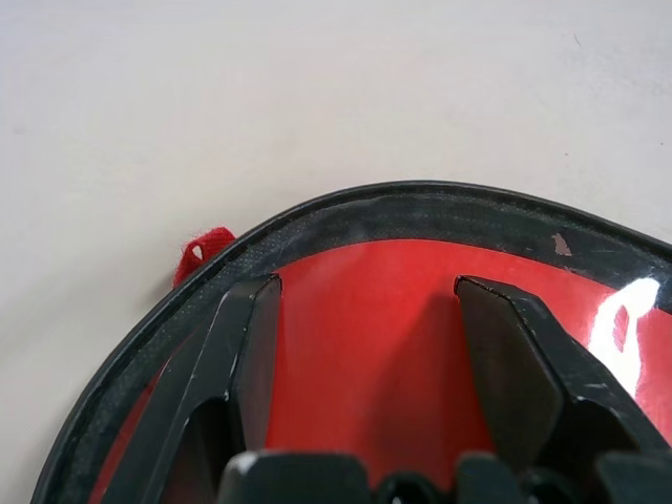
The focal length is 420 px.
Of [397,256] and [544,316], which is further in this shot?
[397,256]

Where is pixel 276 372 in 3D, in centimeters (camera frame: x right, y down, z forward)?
(-1.5, 2.9, 10.0)

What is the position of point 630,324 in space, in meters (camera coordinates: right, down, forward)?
(0.077, 0.018, 0.107)

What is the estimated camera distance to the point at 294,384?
0.098 m

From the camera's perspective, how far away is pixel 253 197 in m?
0.143

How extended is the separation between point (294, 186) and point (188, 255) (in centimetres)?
4.4

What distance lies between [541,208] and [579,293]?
29 millimetres

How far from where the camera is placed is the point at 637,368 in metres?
0.101

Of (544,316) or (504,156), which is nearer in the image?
(544,316)

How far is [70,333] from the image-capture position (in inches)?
4.61

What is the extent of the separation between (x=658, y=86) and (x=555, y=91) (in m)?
0.042

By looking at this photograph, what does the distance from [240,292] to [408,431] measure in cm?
5.0

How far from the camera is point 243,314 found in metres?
0.073

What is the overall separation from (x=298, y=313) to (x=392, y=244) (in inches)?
1.36

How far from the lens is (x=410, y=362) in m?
0.102

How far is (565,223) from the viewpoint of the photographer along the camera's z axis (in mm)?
123

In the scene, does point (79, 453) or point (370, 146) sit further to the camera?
point (370, 146)

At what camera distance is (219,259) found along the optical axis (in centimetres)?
11.5

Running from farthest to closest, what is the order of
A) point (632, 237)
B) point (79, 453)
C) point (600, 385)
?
1. point (632, 237)
2. point (79, 453)
3. point (600, 385)

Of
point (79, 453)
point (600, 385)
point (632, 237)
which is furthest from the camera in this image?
point (632, 237)

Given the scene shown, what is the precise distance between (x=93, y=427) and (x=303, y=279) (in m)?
0.060

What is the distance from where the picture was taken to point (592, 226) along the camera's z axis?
0.399 ft

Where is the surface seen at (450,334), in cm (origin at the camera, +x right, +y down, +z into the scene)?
(2.9, 2.0, 10.6)
